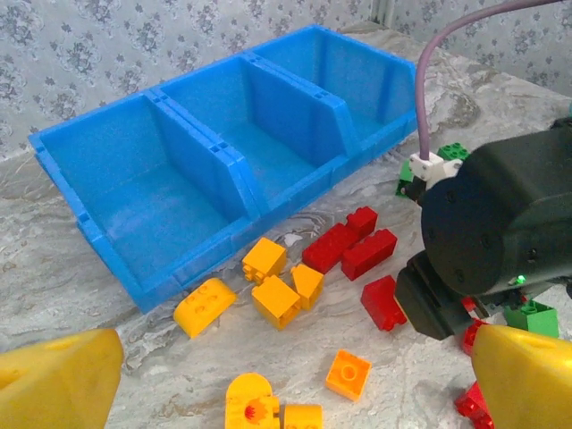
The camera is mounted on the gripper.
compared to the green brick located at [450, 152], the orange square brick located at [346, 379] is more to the left in this shot.
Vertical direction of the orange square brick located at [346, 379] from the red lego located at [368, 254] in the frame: down
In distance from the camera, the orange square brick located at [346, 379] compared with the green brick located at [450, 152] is closer.
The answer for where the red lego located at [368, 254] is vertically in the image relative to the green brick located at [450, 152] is down.
